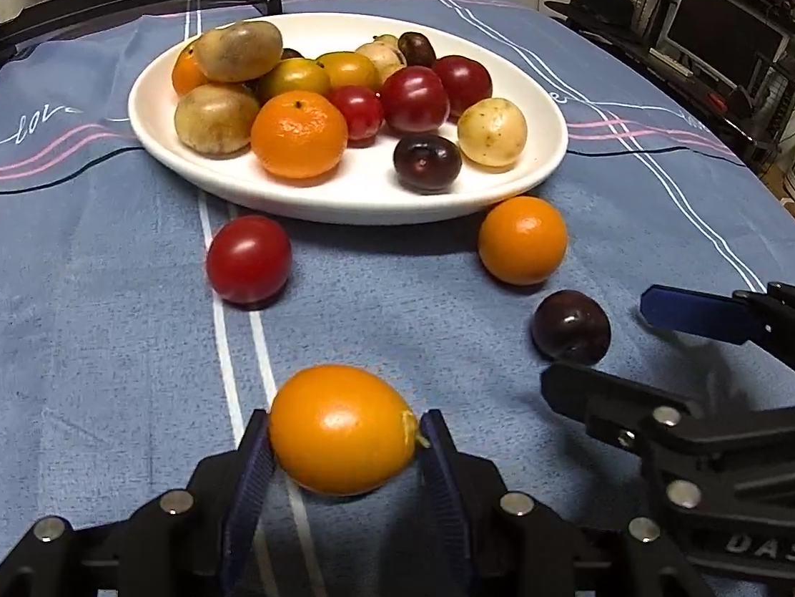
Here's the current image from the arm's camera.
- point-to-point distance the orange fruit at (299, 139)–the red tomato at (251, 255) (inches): 3
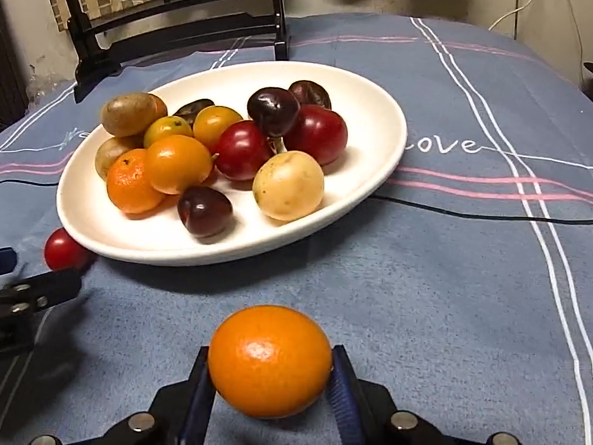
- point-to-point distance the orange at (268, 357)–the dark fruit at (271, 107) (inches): 6
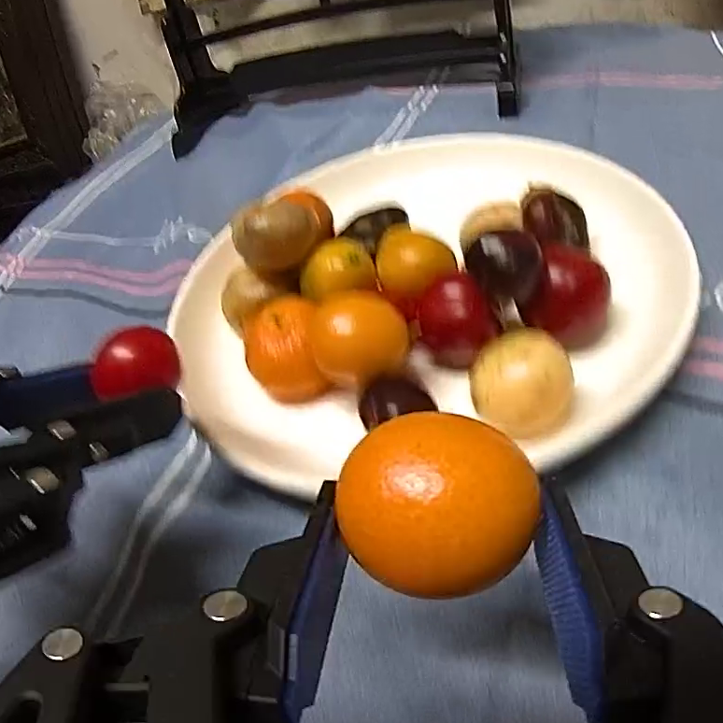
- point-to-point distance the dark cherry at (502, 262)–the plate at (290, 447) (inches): 5
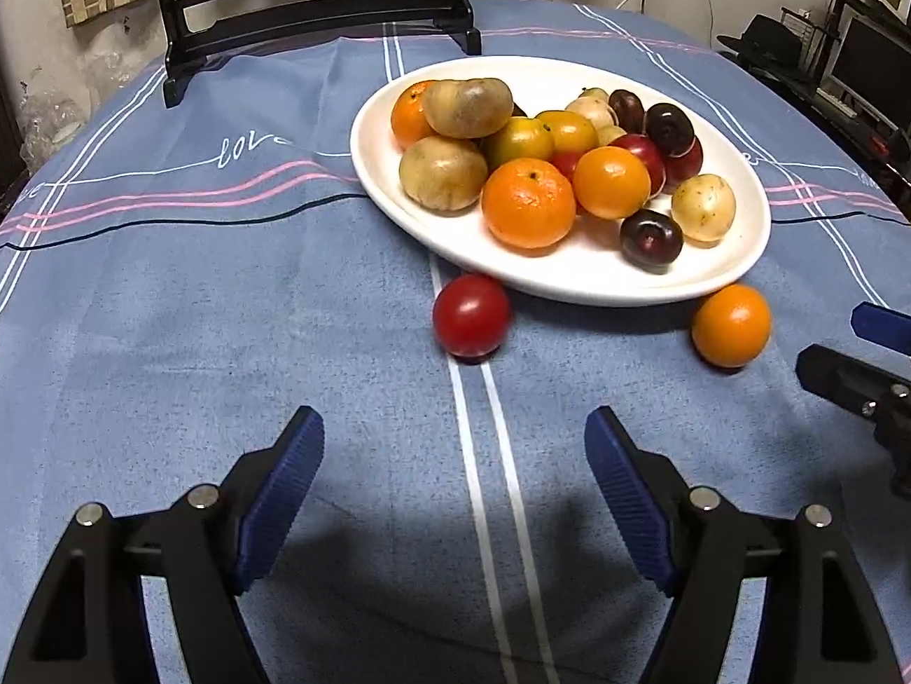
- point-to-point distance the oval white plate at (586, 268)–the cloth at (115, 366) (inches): 9
